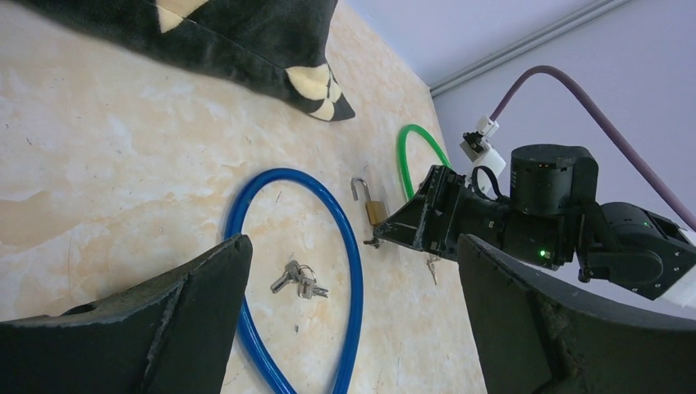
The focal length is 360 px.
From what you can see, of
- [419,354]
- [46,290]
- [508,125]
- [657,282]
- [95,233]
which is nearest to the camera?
[46,290]

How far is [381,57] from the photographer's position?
2.327ft

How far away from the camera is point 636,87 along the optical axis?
0.73m

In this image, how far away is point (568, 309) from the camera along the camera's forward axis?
0.232ft

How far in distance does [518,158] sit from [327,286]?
219 millimetres

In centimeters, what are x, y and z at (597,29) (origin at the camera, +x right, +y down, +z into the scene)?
(55.3, -38.0, 79.6)

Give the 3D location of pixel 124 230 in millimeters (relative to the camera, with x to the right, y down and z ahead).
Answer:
(-142, 21, 218)

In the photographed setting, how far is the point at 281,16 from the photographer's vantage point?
0.970ft

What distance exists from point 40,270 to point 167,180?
0.09 meters

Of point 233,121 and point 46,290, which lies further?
point 233,121

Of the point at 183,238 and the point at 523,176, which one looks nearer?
the point at 183,238

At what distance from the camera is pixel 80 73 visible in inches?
8.88

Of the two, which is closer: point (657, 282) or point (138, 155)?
point (138, 155)

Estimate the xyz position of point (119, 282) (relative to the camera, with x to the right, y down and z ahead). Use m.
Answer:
(-0.138, 0.050, 0.207)

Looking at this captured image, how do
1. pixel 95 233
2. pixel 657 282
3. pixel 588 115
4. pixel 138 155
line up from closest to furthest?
pixel 95 233
pixel 138 155
pixel 657 282
pixel 588 115

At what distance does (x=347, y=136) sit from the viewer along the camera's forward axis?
1.613ft

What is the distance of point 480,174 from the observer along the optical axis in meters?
0.43

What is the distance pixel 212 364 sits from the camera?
0.11 meters

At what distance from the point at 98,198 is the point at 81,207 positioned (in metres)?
0.01

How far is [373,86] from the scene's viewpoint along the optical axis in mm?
626

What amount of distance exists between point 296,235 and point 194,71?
6.76 inches

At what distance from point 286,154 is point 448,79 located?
2.438ft

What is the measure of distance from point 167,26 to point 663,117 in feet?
2.88
